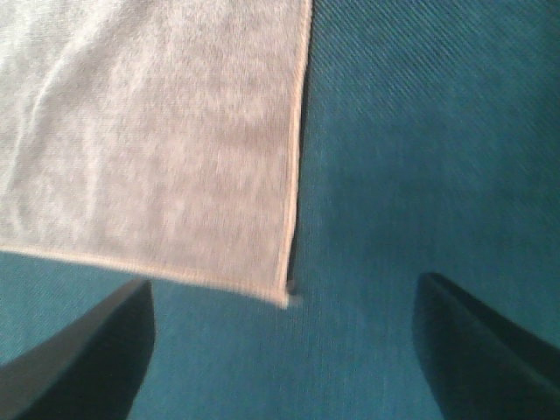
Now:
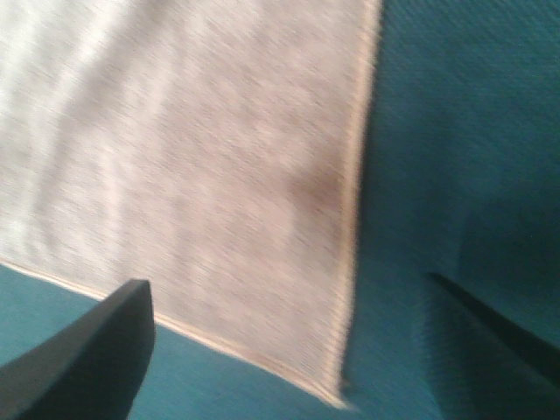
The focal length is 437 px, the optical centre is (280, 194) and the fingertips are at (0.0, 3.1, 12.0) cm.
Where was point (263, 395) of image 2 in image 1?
[225, 313]
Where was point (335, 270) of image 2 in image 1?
[284, 197]
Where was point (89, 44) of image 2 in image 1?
[82, 36]
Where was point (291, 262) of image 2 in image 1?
[250, 195]
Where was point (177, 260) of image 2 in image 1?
[150, 211]
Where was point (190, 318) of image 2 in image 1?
[161, 259]
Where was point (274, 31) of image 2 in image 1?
[239, 20]
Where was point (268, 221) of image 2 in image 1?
[231, 165]
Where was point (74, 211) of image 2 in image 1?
[53, 181]
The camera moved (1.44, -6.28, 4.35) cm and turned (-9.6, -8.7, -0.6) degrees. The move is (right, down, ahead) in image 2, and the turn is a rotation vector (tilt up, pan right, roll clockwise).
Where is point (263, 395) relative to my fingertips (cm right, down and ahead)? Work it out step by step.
Match in image 1: (225, 313)
Lens distortion: small
Corrected for the turn = (225, 313) rotated by (9.6, 8.7, 0.6) degrees = (292, 236)
Parallax in y = 236 − 395 = -159 px
Pixels from centre = 236 − 194 = 42 px
Depth = (focal length × move down − pixels from centre × move ahead) ÷ parallax = (437 × (-6.28) − 42 × 4.35) ÷ (-159) = (-2744.36 − 182.7) ÷ (-159) = -2927.06 ÷ (-159) = 18.4 cm
Right of the camera = (x − centre x) × depth ÷ focal length = (263 − 280) × 18.4 ÷ 437 = -0.7 cm
Down from the camera = (y − centre y) × depth ÷ focal length = (395 − 194) × 18.4 ÷ 437 = 8.5 cm
From the fingertips = (right, down, depth) − fingertips = (-0.7, 8.5, 18.4) − (0.0, 3.1, 12.0) = (-0.7, 5.4, 6.4) cm
Between the fingers? no
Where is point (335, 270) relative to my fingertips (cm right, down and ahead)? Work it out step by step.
Match in image 1: (284, 197)
Lens distortion: small
Corrected for the turn = (284, 197) rotated by (9.6, 8.7, 0.6) degrees = (352, 123)
Parallax in y = 123 − 270 = -147 px
Pixels from centre = 123 − 194 = -71 px
Depth = (focal length × move down − pixels from centre × move ahead) ÷ parallax = (437 × (-6.28) − (-71) × 4.35) ÷ (-147) = (-2744.36 − (-308.85)) ÷ (-147) = -2435.51 ÷ (-147) = 16.6 cm
Right of the camera = (x − centre x) × depth ÷ focal length = (335 − 280) × 16.6 ÷ 437 = 2.1 cm
Down from the camera = (y − centre y) × depth ÷ focal length = (270 − 194) × 16.6 ÷ 437 = 2.9 cm
From the fingertips = (right, down, depth) − fingertips = (2.1, 2.9, 16.6) − (0.0, 3.1, 12.0) = (2.1, -0.2, 4.6) cm
Between the fingers? no
